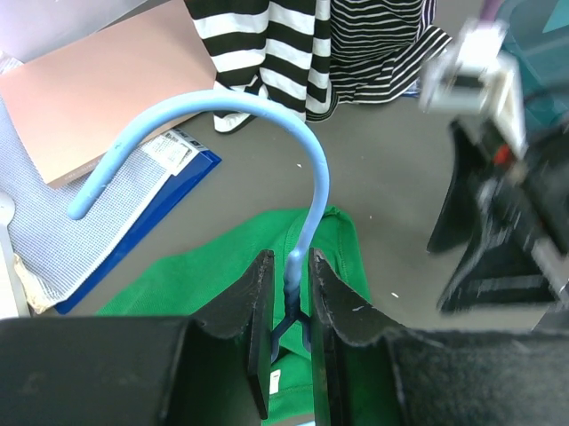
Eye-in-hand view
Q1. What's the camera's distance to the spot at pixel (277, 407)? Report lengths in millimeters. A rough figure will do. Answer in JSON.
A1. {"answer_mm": 305}

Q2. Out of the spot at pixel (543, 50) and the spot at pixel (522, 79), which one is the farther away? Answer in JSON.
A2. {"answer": "spot at pixel (543, 50)"}

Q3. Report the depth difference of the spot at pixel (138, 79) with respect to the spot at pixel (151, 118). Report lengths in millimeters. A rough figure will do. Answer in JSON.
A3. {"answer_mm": 365}

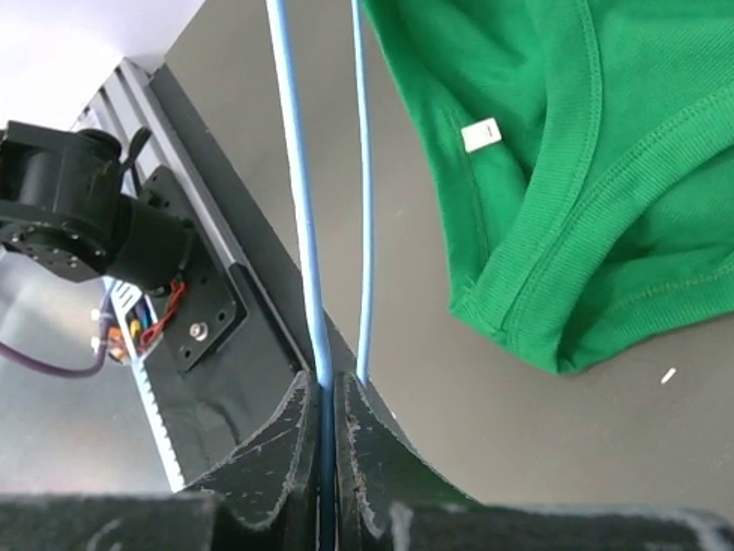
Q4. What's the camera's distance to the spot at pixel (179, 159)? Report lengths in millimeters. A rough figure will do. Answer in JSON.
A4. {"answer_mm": 524}

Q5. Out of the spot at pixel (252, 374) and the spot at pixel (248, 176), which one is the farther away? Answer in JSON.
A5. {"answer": "spot at pixel (248, 176)"}

